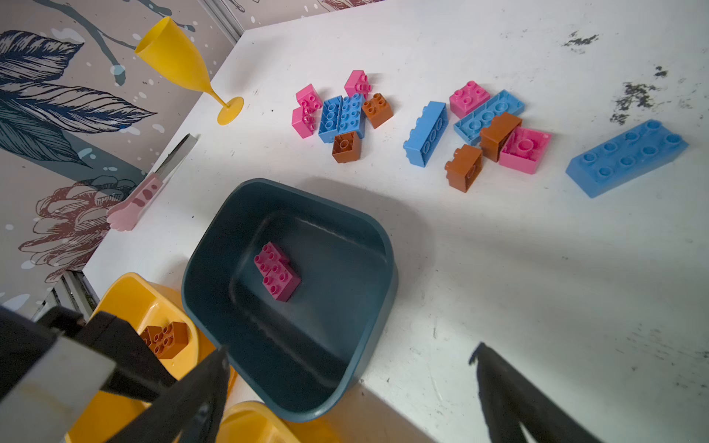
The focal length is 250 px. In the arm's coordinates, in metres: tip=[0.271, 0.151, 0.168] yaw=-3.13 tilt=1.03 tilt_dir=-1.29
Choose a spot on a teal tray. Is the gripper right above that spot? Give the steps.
Teal tray: at (367, 246)
Going straight down, the gripper lands at: (425, 361)
Error right in the image ≈ -0.046 m
Error up in the image ≈ 0.107 m
Image right, in the arm's axes = (cos(yaw), sin(yaw)) = (cos(-3.13), sin(-3.13)) = (-1.000, -0.012)
Image up, in the arm's axes = (-sin(yaw), cos(yaw)) = (0.012, -1.000)
Move = error right * image right + error up * image up = -0.046 * (-1.000, -0.012) + 0.107 * (0.012, -1.000) = (0.047, -0.106) m
New position = tip + move = (0.271, 0.151) + (0.047, -0.106) = (0.318, 0.045) m
Distance to move = sqrt(0.047^2 + (-0.106)^2) = 0.116 m
Lined up (within 0.02 m)? 0.116 >= 0.02, so no
